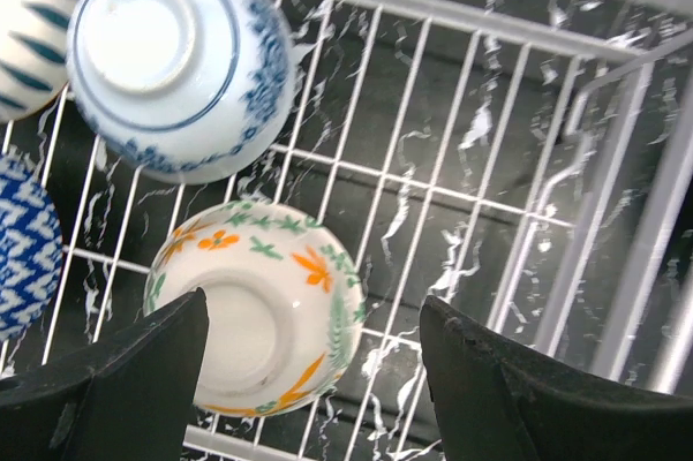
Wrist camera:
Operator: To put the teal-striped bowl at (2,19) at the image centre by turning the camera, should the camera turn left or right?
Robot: left
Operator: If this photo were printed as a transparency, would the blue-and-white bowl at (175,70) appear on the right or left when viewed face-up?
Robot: left
